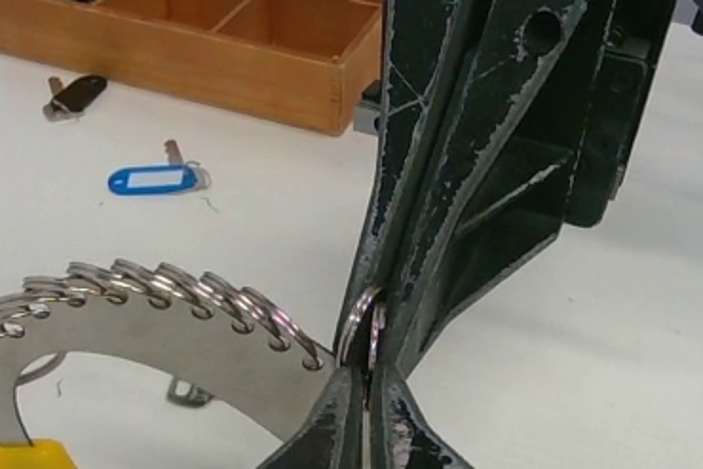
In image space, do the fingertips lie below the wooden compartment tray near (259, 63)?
Yes.

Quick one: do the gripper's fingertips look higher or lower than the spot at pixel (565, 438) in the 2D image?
Higher.

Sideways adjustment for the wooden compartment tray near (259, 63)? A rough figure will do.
Left by 7 cm.

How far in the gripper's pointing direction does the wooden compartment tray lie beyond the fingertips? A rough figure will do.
Around 30 cm.

